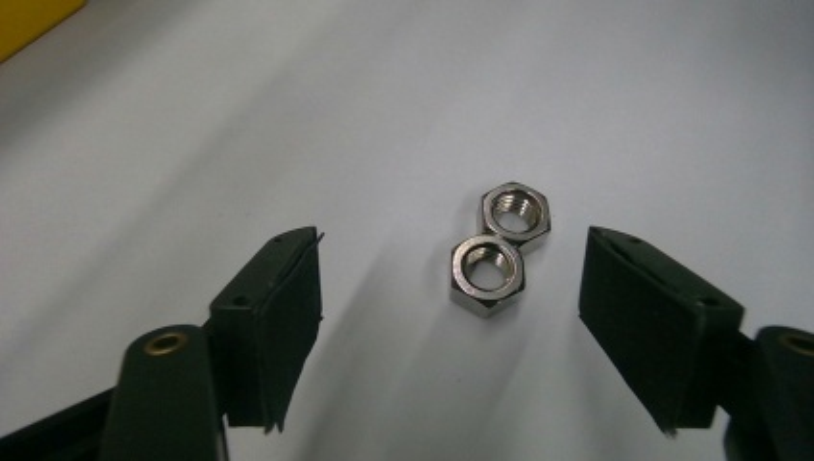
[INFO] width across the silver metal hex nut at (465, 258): 0.8 in
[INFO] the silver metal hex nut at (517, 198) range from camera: 5.0 in
